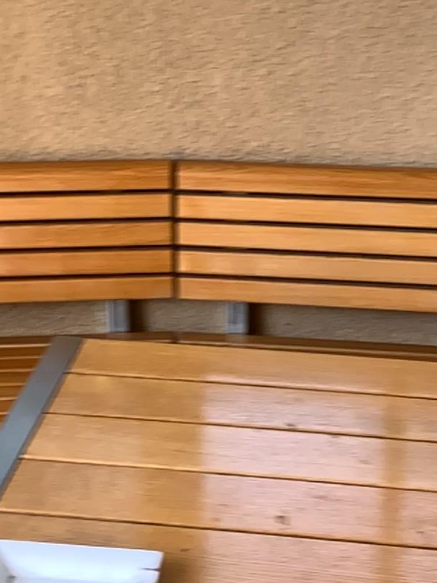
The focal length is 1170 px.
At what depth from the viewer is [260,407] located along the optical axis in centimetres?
169

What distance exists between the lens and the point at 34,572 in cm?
134

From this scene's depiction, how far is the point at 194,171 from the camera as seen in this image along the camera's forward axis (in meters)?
2.48

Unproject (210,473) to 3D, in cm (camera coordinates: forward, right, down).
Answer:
(154, -1, 23)

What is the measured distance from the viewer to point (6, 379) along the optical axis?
236 centimetres

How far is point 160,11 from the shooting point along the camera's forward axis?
7.86 ft

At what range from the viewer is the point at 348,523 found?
144 cm

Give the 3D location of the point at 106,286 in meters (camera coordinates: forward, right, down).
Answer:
(2.59, -0.25, -0.01)

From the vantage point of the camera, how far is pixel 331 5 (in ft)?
7.77

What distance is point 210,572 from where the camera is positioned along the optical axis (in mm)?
1361

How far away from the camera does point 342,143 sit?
8.18 ft

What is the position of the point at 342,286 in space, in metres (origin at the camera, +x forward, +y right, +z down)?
(2.54, 0.27, -0.01)
